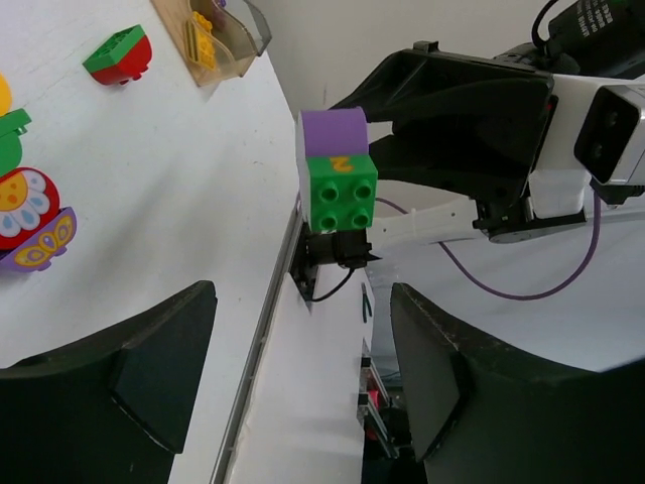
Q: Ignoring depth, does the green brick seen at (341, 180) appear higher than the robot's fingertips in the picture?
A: Yes.
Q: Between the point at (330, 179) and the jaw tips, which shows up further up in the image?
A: The point at (330, 179) is further up in the image.
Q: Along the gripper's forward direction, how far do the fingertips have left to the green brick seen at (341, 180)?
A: About 55 millimetres along the axis.
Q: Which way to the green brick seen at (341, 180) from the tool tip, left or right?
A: Right!
